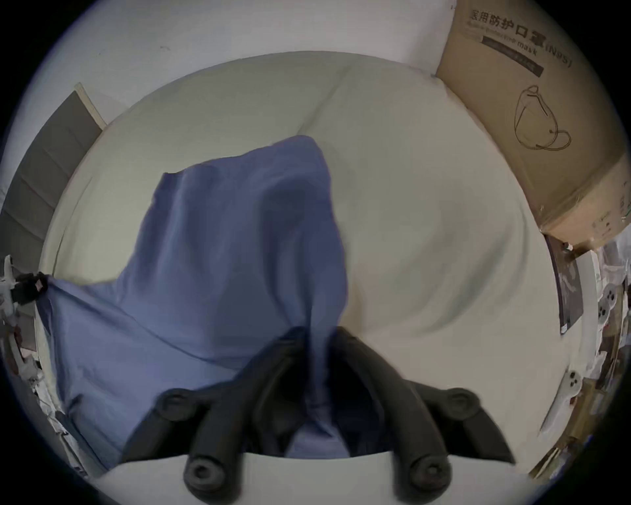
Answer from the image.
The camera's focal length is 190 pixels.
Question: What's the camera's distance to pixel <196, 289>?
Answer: about 11.0 cm

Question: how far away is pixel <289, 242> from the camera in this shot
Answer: about 12.4 cm

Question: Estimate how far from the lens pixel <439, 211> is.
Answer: about 13.4 cm

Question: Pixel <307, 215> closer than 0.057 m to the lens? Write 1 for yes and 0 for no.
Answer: 0

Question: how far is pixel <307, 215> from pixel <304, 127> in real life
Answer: about 11.1 cm

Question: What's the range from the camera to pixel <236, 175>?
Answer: about 13.5 cm

